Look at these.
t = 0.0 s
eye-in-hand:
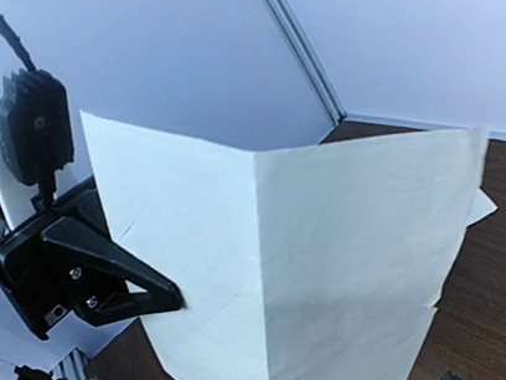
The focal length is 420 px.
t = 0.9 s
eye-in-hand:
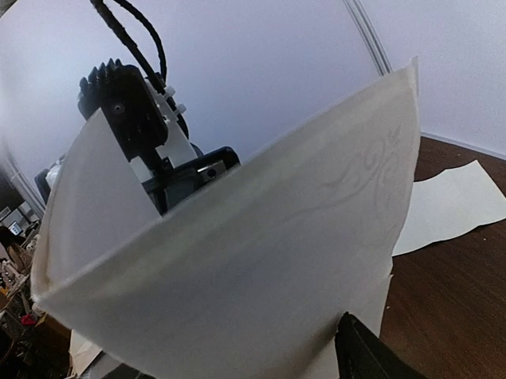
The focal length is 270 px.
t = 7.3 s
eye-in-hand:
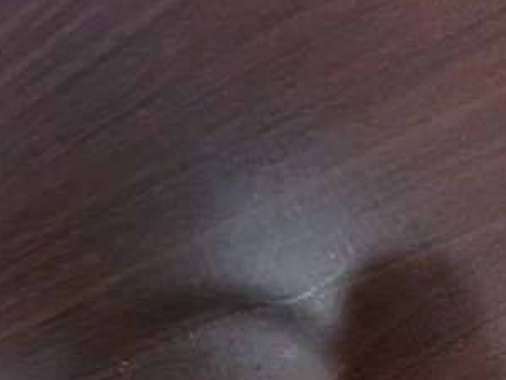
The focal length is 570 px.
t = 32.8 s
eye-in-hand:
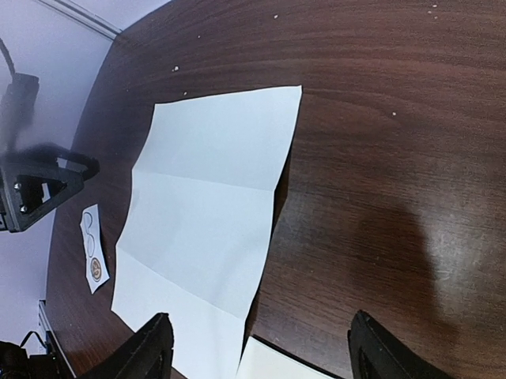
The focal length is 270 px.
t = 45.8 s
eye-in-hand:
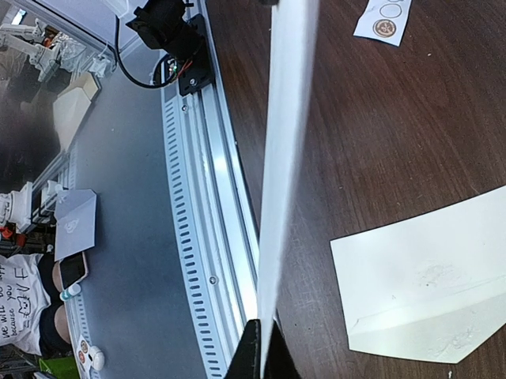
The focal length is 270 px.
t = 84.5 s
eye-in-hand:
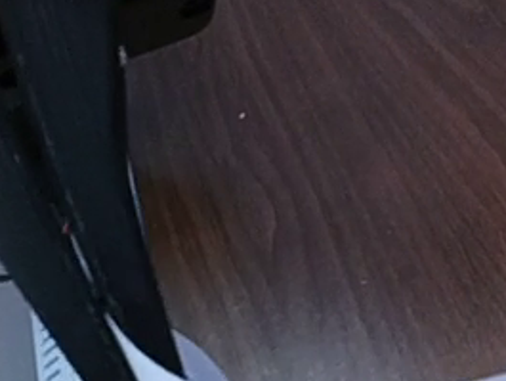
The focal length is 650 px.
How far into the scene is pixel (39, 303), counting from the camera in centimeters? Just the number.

7.7

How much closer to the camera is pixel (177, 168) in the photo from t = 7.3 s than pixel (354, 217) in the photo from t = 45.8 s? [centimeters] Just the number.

10.2

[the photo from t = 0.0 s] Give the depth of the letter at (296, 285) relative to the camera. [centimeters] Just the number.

15.6

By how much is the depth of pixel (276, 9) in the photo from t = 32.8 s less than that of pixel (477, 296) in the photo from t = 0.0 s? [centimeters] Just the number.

17.8

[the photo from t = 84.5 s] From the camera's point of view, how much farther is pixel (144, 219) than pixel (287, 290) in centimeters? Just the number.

10.6

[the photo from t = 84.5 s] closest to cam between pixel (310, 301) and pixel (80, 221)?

pixel (80, 221)

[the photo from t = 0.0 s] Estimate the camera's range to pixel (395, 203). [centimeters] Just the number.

15.5

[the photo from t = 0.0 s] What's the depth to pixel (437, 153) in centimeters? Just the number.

15.6

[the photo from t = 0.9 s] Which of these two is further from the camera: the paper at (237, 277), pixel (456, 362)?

pixel (456, 362)

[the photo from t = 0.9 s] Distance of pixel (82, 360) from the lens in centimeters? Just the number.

59.7

